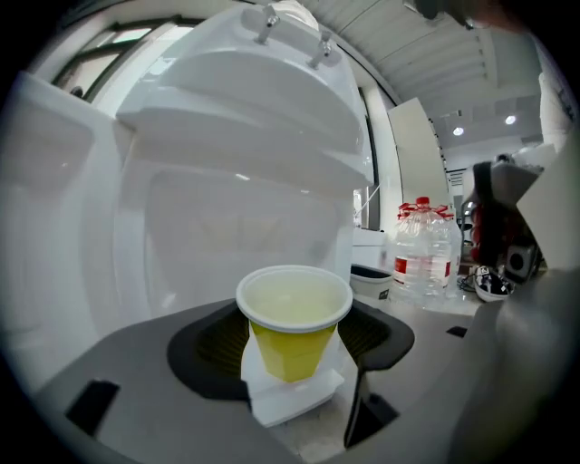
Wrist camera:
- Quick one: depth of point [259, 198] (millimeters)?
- Looks like 154mm.
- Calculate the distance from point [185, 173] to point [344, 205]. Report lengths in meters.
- 0.214m
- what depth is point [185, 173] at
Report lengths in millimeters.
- Close to 114mm.
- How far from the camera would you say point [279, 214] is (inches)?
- It's roughly 6.6in from the lens.
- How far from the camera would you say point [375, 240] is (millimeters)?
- Somewhere near 814mm.
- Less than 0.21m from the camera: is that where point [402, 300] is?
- No
